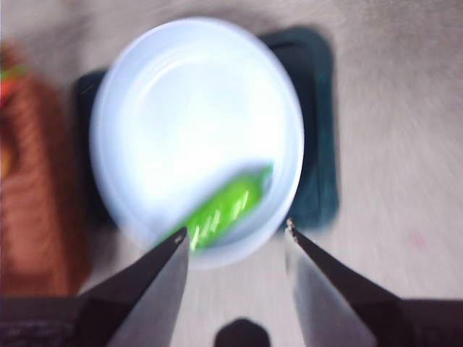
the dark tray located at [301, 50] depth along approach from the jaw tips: 142 mm
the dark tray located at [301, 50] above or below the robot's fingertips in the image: Above
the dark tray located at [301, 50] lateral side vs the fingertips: Right
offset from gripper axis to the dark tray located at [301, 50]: Right 48 mm; up 69 mm
